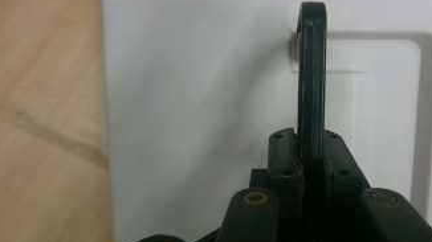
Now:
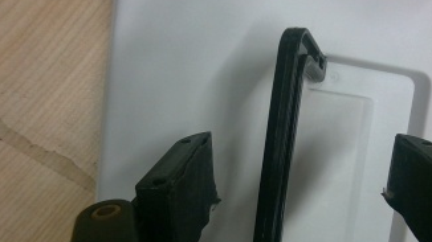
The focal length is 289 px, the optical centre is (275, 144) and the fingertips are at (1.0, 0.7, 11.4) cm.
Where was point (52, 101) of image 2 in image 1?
[75, 97]
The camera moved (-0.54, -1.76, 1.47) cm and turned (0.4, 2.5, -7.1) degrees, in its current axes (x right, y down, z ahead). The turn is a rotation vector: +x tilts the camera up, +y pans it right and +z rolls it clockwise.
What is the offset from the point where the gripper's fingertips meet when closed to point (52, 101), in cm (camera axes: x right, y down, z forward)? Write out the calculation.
Match in image 1: (75, 97)
Lens distortion: small
Corrected for the turn = (75, 97) rotated by (-0.4, -2.5, 7.1) degrees = (64, 72)
Parallax in y = 72 - 101 = -29 px
Pixels from centre = 72 - 144 = -72 px
Depth = (focal length × move down - pixels from centre × move ahead) / parallax = (289 × (-1.76) - (-72) × 1.47) / (-29) = (-508.64 - (-105.84)) / (-29) = -402.8 / (-29) = 13.9 cm
Right of the camera ≈ -10.9 cm
Down from the camera ≈ -2.1 cm
From the fingertips = (right, down, depth) - fingertips = (-10.9, -2.1, 13.9) - (1.0, 0.7, 11.4) = (-11.9, -2.8, 2.5) cm
Would the fingertips close on that exact spot? no
